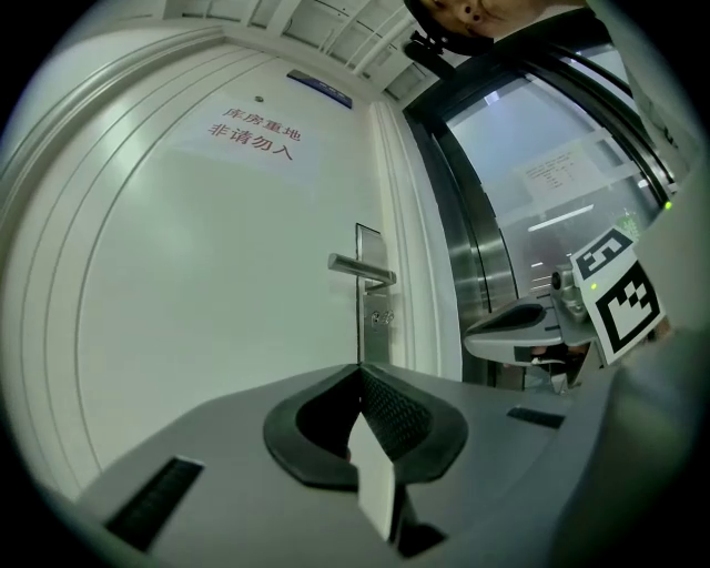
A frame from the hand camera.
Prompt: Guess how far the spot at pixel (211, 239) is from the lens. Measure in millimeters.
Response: I'd say 182 mm.

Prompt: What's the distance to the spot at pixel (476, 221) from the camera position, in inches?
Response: About 22.7 in.

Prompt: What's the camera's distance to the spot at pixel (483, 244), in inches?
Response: Looks like 21.6 in.

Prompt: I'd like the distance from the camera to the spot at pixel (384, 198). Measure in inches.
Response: About 16.4 in.

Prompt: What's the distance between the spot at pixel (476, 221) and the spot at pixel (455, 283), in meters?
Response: Roughly 0.302 m in a straight line.

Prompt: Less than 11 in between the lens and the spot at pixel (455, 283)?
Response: No

